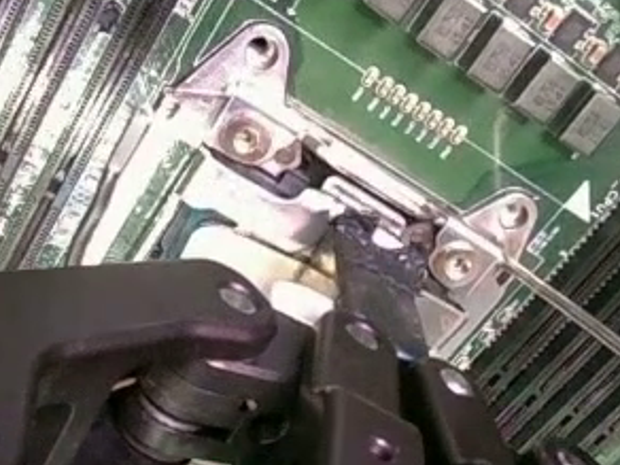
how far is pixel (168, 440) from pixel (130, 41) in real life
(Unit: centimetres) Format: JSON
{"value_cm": 6.8}
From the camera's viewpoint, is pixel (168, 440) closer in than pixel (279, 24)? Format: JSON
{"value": true}
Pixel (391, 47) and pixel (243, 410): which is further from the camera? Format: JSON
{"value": "pixel (391, 47)"}
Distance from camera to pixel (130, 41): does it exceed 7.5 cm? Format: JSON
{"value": true}
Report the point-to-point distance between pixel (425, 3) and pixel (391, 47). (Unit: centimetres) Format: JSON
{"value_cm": 0.9}
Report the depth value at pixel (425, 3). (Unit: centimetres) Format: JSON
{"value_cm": 14.2}
